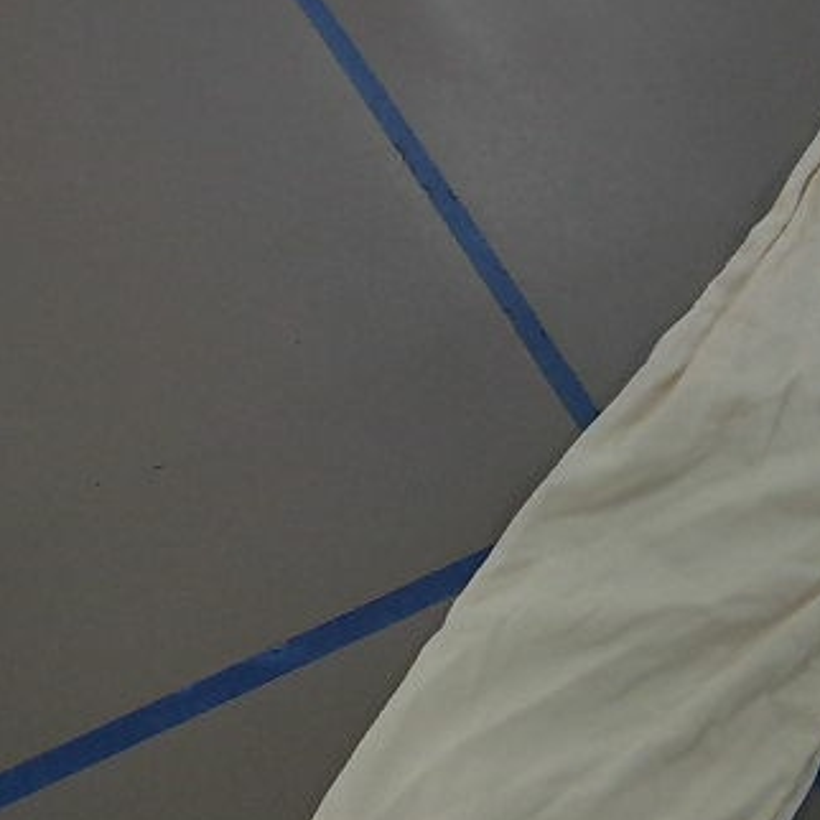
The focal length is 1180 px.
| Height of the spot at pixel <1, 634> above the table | 0.0 cm |
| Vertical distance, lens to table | 36.4 cm |
